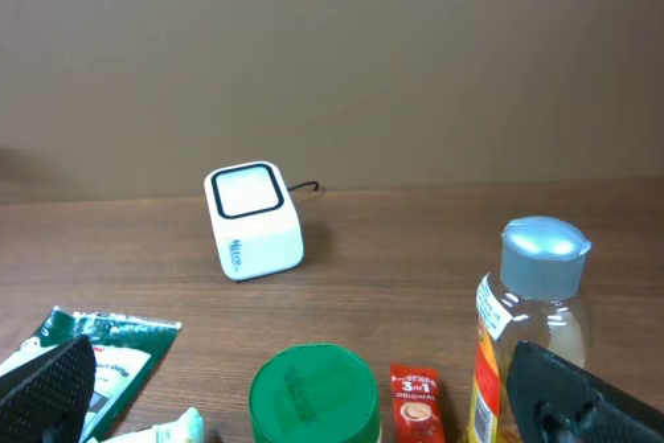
Operator: What's the horizontal offset of the pale green packet from the tool tip in this view in centimetres?
Robot: It's 15.5 cm to the left.
Operator: How far forward is the white scanner, measured from the fingertips along where the gripper points in centimetres?
Robot: Approx. 35.6 cm.
Operator: In 3D, how far are the fingertips from the barcode at column 486, row 423 in centimetres?
Robot: Around 17.8 cm to the barcode at column 486, row 423.
